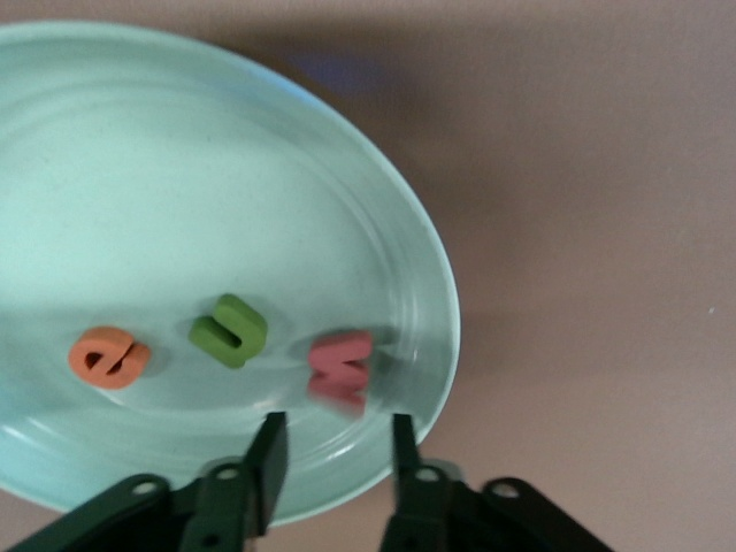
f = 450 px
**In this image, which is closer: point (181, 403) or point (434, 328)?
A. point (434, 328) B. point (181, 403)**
A. point (434, 328)

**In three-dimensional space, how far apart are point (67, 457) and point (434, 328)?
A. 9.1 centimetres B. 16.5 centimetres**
B. 16.5 centimetres

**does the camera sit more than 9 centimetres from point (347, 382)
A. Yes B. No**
A. Yes

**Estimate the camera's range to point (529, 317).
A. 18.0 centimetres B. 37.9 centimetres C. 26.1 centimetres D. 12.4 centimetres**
A. 18.0 centimetres

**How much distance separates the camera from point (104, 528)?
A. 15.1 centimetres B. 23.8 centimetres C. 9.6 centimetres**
C. 9.6 centimetres

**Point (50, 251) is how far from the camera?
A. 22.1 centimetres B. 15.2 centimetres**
B. 15.2 centimetres

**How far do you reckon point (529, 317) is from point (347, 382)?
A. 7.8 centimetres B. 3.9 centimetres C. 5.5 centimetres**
A. 7.8 centimetres

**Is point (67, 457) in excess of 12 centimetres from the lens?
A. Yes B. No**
A. Yes

